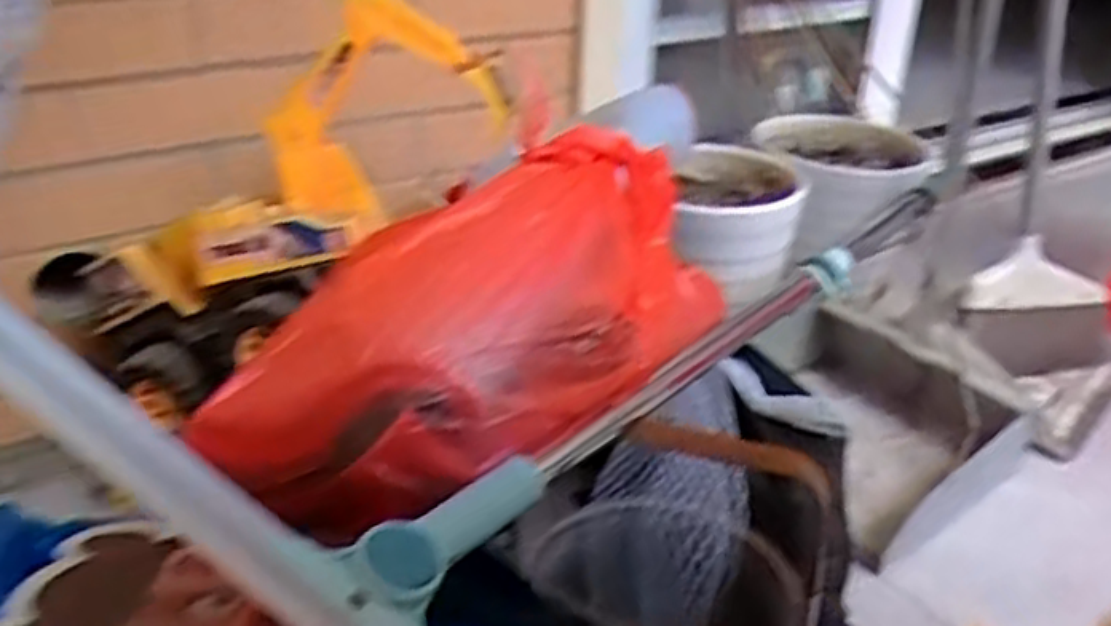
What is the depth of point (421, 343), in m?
0.552
